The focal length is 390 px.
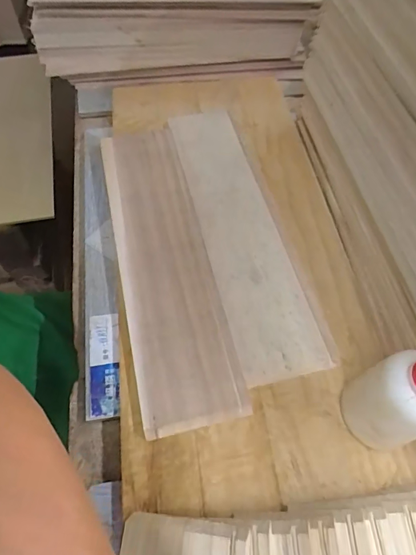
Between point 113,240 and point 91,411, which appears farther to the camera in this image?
point 113,240

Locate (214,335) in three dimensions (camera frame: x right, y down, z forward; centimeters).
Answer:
(0.6, 5.6, 37.3)

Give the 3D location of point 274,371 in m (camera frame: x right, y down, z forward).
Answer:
(0.062, 0.088, 0.359)

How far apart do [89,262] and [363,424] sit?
317 mm

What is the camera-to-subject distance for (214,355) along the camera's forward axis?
0.36 m

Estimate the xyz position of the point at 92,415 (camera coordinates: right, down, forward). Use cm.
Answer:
(-10.4, 12.4, 34.7)

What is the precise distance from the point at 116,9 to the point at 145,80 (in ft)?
0.35

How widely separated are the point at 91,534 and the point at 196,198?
1.154 ft

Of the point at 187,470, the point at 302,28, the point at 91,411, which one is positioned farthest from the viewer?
the point at 302,28

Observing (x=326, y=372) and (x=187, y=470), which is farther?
(x=326, y=372)

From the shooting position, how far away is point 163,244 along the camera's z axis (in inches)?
16.64

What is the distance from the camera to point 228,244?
0.42 meters

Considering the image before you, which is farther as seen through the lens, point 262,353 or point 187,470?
point 262,353

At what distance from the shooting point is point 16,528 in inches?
7.03

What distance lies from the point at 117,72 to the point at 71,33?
0.07 m

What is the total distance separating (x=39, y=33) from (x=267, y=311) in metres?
0.49

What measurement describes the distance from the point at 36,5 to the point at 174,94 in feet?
0.68

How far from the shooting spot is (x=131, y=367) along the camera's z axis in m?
0.37

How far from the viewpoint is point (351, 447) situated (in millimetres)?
330

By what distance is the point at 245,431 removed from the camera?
33.5 cm

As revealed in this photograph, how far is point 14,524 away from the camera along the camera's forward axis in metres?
0.18

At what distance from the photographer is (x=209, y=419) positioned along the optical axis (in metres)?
0.33

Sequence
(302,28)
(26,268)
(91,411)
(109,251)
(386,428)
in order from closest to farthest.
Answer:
(386,428), (91,411), (109,251), (302,28), (26,268)
